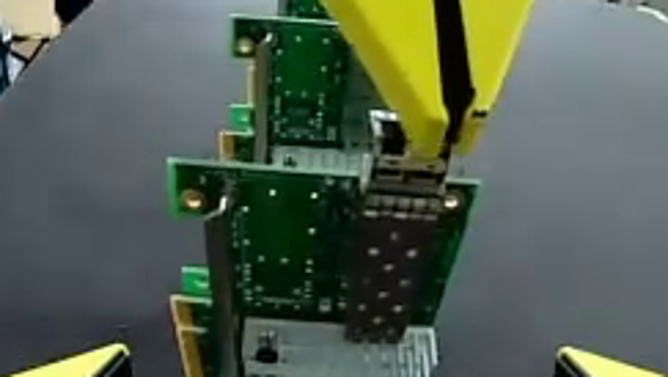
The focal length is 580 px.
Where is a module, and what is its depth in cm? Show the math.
Pixel: (303, 317)
Edges: (168, 179), (457, 248)
Span in the image = sqrt((457 - 168)**2 + (248 - 179)**2) = 297 px
Real span ~ 6.4 cm
Distance from the camera = focal length * real span / span in the image = 580 * 6.4 / 297 = 12.5 cm
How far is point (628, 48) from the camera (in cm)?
58.2
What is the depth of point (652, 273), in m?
0.304
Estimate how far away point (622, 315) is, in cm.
27.7
